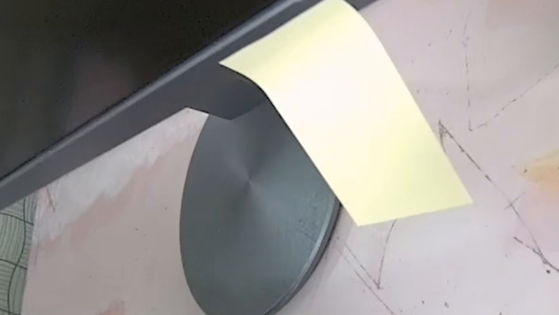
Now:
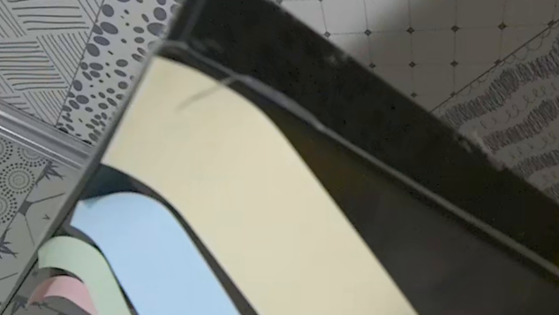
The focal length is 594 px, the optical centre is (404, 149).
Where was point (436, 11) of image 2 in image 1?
out of view
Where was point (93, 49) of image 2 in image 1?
out of view
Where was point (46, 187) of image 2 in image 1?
out of view
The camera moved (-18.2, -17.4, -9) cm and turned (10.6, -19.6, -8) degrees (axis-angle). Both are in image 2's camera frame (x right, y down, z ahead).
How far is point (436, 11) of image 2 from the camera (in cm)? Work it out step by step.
Match in image 1: out of view, so can't triangulate
Depth ≈ 54.7 cm
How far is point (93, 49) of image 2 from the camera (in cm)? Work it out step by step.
Match in image 1: out of view, so can't triangulate
Depth ≈ 70.2 cm
